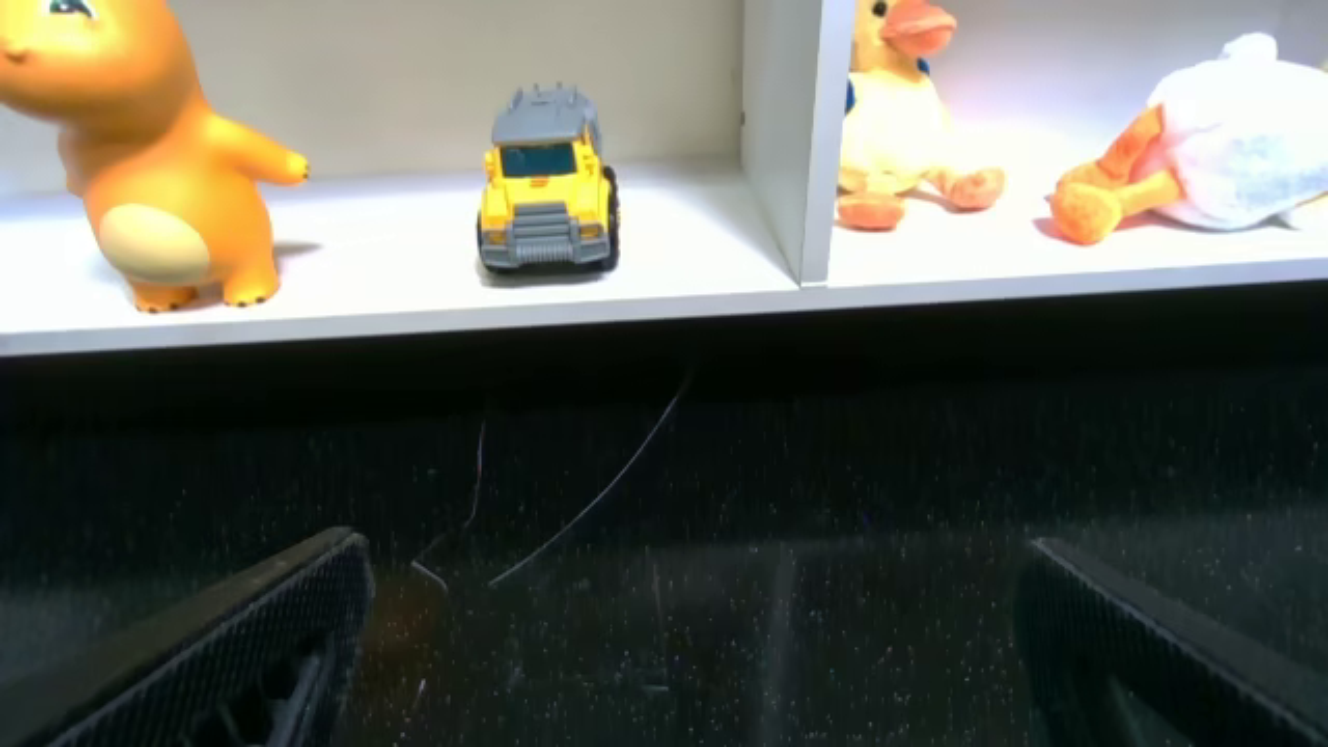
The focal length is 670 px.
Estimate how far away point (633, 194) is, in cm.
40.5
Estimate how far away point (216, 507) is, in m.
0.332
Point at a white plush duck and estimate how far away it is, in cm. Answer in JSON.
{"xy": [1202, 154], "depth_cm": 30.0}
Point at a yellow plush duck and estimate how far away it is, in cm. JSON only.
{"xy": [895, 125], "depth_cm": 35.4}
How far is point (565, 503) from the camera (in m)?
0.326
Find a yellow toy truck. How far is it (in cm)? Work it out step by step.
Position in the image: (548, 185)
Opposite edges: (486, 179), (613, 179)
Size in the image = 613 - 486 = 127 px
Real size ≈ 5.6 cm
Depth = focal length * real size / size in the image = 670 * 5.6 / 127 = 29.5 cm
